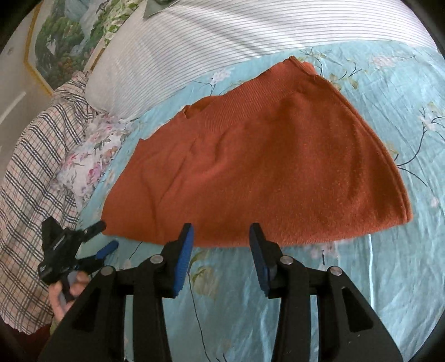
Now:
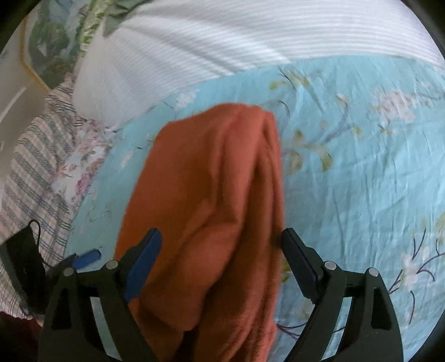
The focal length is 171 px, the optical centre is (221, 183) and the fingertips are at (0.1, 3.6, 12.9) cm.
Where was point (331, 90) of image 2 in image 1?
[342, 57]
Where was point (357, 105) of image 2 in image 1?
[360, 62]
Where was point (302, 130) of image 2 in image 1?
[333, 73]
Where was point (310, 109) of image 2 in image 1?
[333, 65]
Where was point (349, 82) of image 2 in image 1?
[351, 53]
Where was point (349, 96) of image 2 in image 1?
[354, 59]
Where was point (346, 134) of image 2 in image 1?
[360, 73]
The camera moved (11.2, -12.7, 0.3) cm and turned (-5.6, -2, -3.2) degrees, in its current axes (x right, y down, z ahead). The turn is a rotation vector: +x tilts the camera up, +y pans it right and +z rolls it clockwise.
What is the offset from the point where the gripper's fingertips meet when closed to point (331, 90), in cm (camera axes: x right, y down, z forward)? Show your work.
In image 1: (342, 57)
Lens distortion: too large to triangulate
Estimated depth ≈ 15.8 cm
Right of the camera ≈ 13.9 cm
Down from the camera ≈ -11.8 cm
Offset = (right, down, depth) − fingertips = (13.9, -11.8, 15.8) − (0.1, 3.6, 12.9) = (13.8, -15.4, 2.9) cm
Between the fingers? no
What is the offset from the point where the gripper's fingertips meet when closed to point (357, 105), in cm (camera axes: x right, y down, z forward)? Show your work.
In image 1: (360, 62)
Lens distortion: too large to triangulate
Estimated depth ≈ 12.8 cm
Right of the camera ≈ 15.1 cm
Down from the camera ≈ -8.7 cm
Offset = (right, down, depth) − fingertips = (15.1, -8.7, 12.8) − (0.1, 3.6, 12.9) = (15.0, -12.3, -0.1) cm
Between the fingers? no
